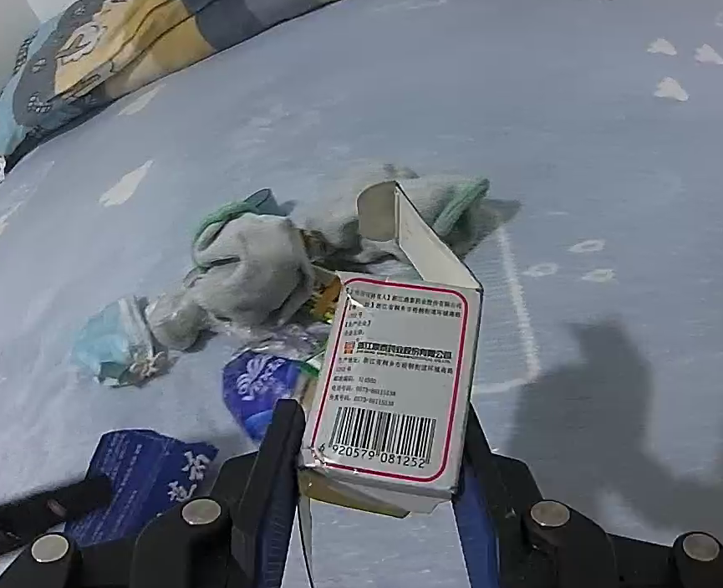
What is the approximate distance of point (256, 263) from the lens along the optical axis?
0.258 meters

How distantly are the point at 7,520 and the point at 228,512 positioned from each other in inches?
5.20

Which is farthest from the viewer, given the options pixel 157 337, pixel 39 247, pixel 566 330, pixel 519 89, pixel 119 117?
pixel 119 117

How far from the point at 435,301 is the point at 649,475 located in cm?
14.0

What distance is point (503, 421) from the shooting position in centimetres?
21.7

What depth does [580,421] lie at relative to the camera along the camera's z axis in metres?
0.203

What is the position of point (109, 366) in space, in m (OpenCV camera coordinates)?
(-0.164, 0.048, 0.303)

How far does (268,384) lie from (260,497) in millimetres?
165

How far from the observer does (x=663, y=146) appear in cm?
28.3

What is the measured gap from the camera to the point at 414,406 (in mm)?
99

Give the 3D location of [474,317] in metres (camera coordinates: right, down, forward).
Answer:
(0.024, 0.005, 0.106)

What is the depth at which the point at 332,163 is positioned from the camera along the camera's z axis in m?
0.405

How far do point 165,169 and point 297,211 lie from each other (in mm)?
245

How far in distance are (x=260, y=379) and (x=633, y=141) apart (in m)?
0.275

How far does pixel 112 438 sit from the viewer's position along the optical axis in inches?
9.27

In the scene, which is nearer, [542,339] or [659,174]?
[542,339]

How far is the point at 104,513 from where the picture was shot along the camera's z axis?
0.198 metres

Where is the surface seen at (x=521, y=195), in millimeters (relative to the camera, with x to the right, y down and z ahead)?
(99, -61, 303)

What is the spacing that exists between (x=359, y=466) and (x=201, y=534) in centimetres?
3.4

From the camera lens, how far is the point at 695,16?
36.8 centimetres

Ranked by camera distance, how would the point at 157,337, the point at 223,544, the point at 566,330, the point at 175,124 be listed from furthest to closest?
the point at 175,124, the point at 157,337, the point at 566,330, the point at 223,544

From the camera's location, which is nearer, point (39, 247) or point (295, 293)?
point (295, 293)
